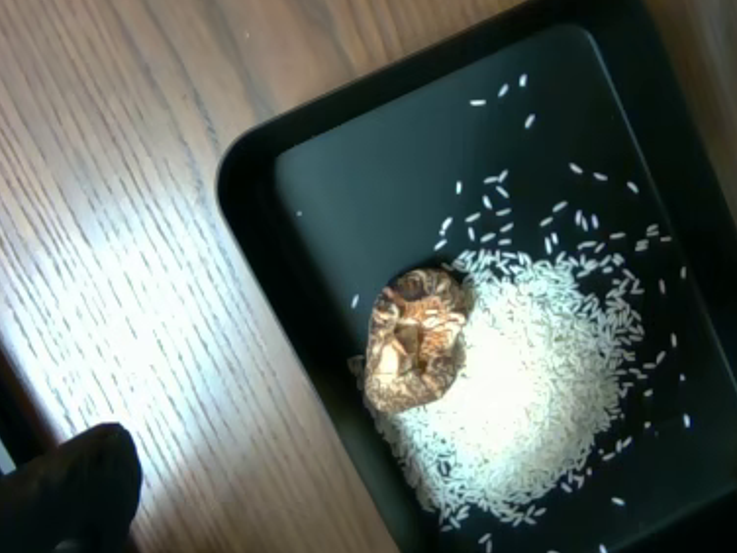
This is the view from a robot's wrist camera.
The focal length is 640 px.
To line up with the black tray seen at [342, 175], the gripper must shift left.
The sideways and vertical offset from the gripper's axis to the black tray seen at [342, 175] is 43 mm left and 32 mm down.
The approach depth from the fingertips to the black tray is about 195 mm.
